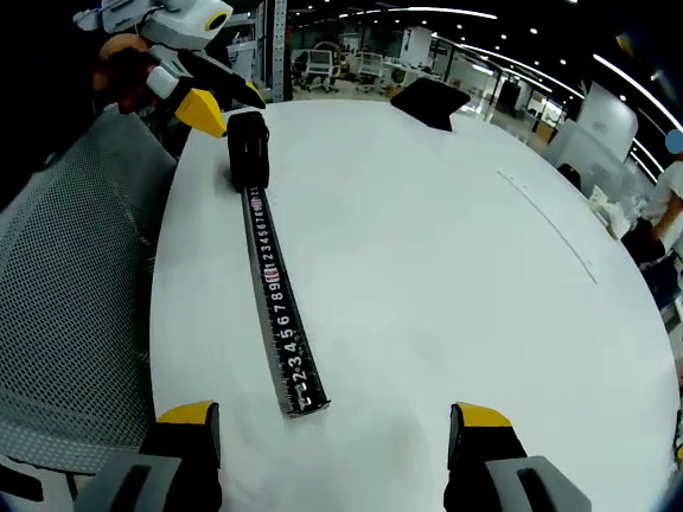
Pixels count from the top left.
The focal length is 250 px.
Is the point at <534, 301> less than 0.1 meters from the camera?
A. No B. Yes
A
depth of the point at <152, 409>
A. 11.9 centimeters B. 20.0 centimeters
A
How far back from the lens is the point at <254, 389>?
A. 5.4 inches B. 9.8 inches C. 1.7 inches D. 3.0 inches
A
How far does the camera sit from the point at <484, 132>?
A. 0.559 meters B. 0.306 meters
A
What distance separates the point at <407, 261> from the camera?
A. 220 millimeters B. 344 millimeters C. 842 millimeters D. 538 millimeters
A
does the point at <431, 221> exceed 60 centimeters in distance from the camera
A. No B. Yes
A
